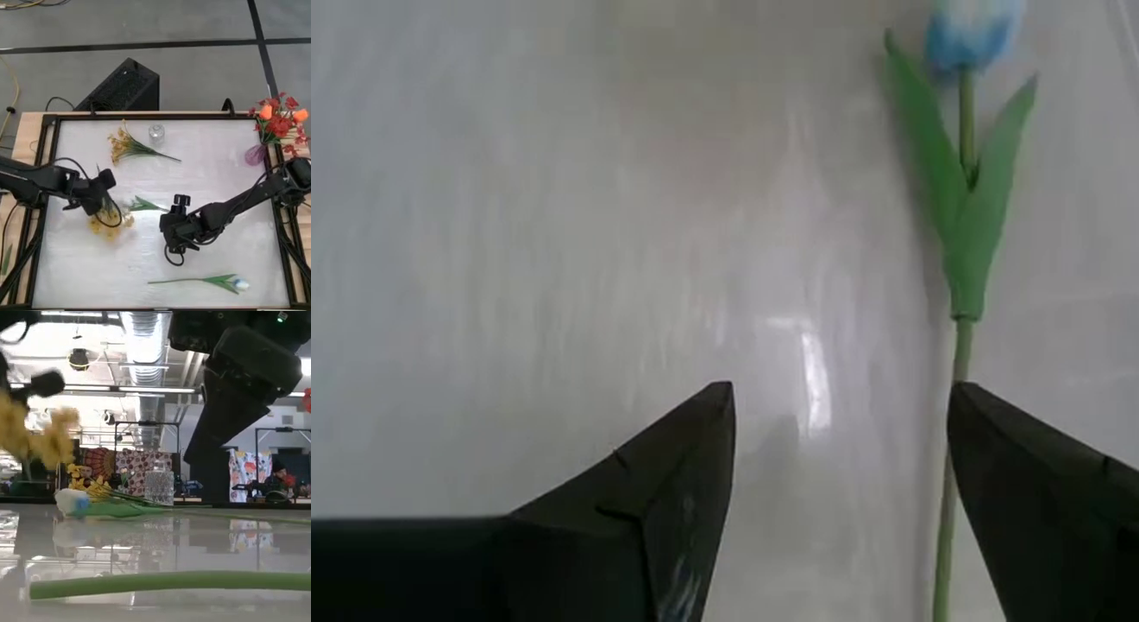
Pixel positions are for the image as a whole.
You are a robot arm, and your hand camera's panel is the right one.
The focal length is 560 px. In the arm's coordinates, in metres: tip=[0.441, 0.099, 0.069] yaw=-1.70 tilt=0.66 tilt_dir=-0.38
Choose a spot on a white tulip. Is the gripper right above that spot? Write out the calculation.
White tulip: at (963, 164)
Where the gripper would land: (785, 430)
Error right in the picture ≈ 0.063 m
Error up in the picture ≈ 0.094 m
Picture right, in the arm's axes = (cos(yaw), sin(yaw)) = (cos(-1.70), sin(-1.70)) = (-0.129, -0.992)
Picture up, in the arm's axes = (-sin(yaw), cos(yaw)) = (0.992, -0.129)
Move = error right · picture right + error up · picture up = 0.063 · (-0.129, -0.992) + 0.094 · (0.992, -0.129) = (0.085, -0.075) m
New position = tip + move = (0.441, 0.099) + (0.085, -0.075) = (0.526, 0.024) m
Distance to move = √(0.085² + (-0.075)²) = 0.113 m
Lined up (within 0.02 m)? 0.113 ≥ 0.02, so no
